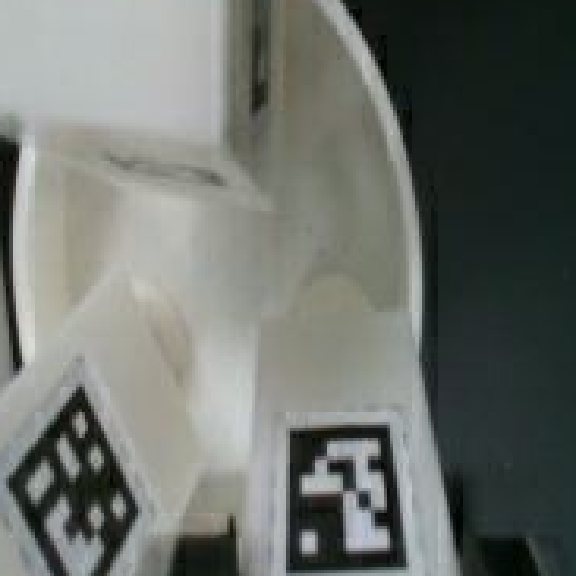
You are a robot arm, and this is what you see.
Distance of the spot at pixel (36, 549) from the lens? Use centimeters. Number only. 9.4
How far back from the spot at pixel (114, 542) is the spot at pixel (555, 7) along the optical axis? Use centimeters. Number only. 2.9
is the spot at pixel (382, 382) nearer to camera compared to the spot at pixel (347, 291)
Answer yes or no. Yes.
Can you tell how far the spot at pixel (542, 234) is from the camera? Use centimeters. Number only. 14.3
